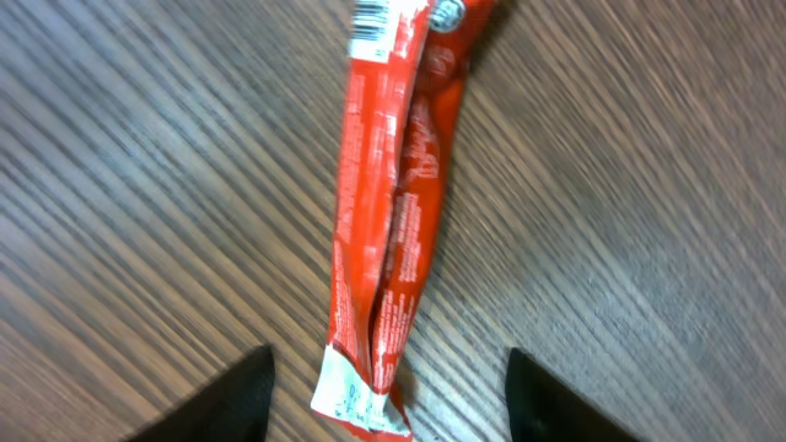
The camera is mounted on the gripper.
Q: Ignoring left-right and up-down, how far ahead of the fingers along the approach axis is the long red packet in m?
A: Approx. 0.011 meters
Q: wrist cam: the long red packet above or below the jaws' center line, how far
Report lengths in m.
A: Up: 0.047 meters
